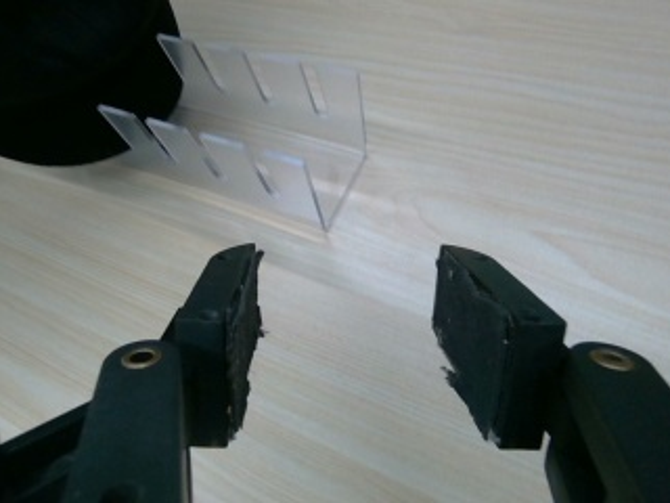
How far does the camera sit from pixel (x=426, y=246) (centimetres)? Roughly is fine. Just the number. 27
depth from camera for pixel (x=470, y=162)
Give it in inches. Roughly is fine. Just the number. 11
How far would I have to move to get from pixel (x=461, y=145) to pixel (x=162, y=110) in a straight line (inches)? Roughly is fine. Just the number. 8
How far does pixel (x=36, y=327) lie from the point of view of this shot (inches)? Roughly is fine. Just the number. 11
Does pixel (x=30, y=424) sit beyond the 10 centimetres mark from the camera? yes
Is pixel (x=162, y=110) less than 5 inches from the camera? no
